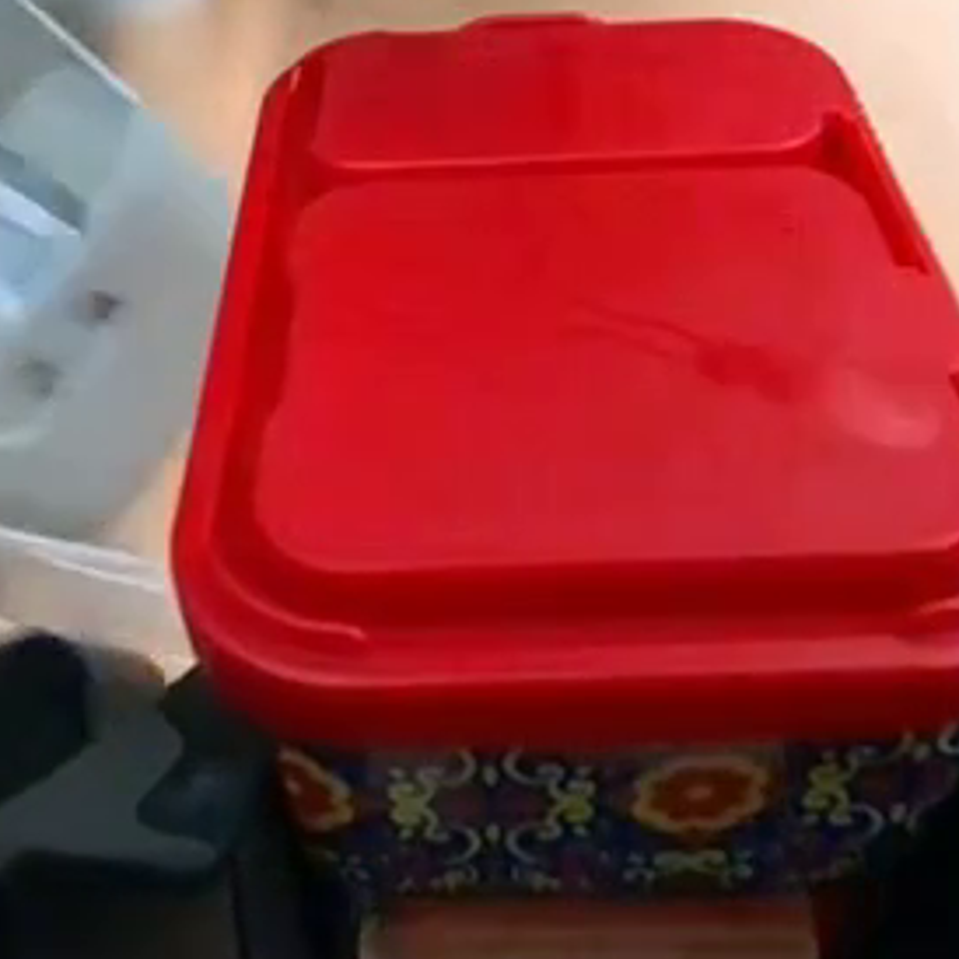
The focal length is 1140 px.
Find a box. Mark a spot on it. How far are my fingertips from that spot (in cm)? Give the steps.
Where the fingertips would meet: at (549, 608), depth ≈ 10.9 cm
Box: at (628, 551), depth ≈ 5.6 cm
Forward = object depth - fingertip depth = 5.6 - 10.9 = -5.3 cm
Right of the fingertips ≈ -0.1 cm
Down from the fingertips ≈ -1.2 cm
Straight-line distance = sqrt(forward^2 + right^2 + down^2) = sqrt((-5.3)^2 + (-0.1)^2 + (-1.2)^2) = 5.4 cm
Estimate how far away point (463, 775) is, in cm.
6.2
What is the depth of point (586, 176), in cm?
7.8
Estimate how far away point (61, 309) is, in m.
0.30
